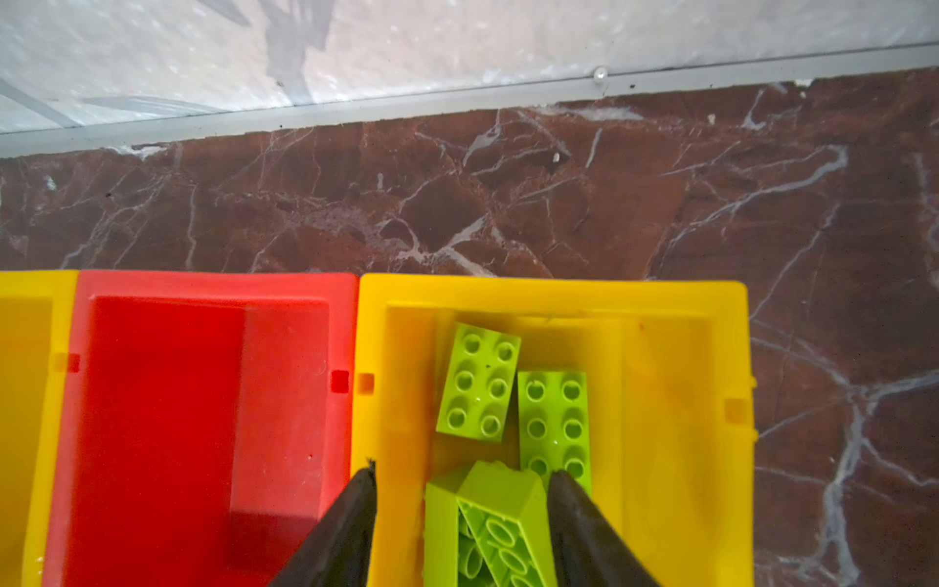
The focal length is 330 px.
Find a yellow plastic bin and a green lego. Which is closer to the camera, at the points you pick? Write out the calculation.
Yellow plastic bin: pixel (676, 518), depth ≈ 11.3 cm
Green lego: pixel (484, 355), depth ≈ 14.1 cm
Compare the depths: 11.3 < 14.1
Closer to the camera: yellow plastic bin
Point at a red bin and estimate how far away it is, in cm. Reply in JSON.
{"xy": [203, 461], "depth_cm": 17.9}
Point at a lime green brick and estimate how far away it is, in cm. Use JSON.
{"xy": [500, 496], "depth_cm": 13.3}
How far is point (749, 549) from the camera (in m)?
0.091
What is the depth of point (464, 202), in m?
0.191
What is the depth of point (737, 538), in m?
0.092
